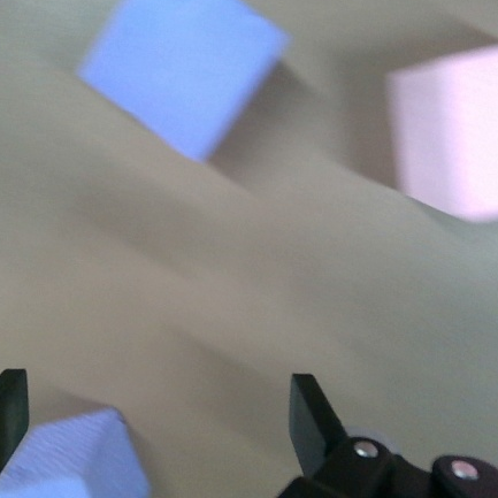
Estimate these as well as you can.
Give me the in-plane correction for aiming the gripper at the purple block at (63, 458).
A. right 2.3 in, then up 2.9 in B. right 2.3 in, then down 2.9 in C. left 2.3 in, then up 2.9 in D. left 2.3 in, then down 2.9 in
D.
Along the line the hand is pointing, how far ahead of the fingertips does the purple block at (63, 458) lie?
A. 2.9 in B. 0.7 in C. 1.4 in
A.
